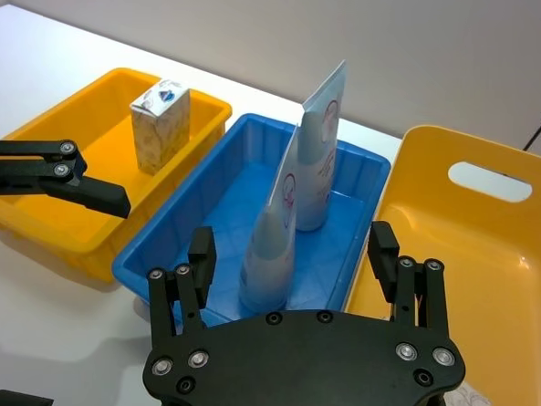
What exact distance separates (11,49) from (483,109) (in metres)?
0.752

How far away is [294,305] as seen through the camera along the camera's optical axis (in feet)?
1.156

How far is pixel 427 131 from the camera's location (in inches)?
13.69

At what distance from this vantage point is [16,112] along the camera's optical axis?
52.6 cm

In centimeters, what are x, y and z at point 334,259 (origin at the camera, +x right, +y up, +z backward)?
(6.9, -6.1, -38.5)

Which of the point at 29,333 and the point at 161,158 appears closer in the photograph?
the point at 29,333

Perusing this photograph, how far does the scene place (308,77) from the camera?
52.9 centimetres

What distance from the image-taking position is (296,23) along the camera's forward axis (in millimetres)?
478

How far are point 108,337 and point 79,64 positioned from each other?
1.602 feet

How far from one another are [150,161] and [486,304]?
39.7cm

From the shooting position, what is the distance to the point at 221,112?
0.419 meters

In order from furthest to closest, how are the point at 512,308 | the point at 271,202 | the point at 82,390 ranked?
the point at 512,308 > the point at 82,390 > the point at 271,202

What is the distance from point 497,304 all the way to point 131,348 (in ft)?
1.174

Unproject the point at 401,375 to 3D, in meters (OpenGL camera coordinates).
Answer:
(0.038, -0.050, -0.103)

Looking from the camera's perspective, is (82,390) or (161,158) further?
(161,158)

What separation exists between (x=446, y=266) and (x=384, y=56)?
272 millimetres

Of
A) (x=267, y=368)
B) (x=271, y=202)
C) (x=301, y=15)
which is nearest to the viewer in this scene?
(x=267, y=368)

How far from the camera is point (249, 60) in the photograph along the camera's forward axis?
55.9 centimetres

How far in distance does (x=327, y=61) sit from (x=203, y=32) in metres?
0.209

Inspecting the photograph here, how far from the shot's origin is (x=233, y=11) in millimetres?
512

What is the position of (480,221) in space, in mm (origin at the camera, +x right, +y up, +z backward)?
(238, -21, -399)

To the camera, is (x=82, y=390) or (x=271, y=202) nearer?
(x=271, y=202)

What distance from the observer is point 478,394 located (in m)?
0.277
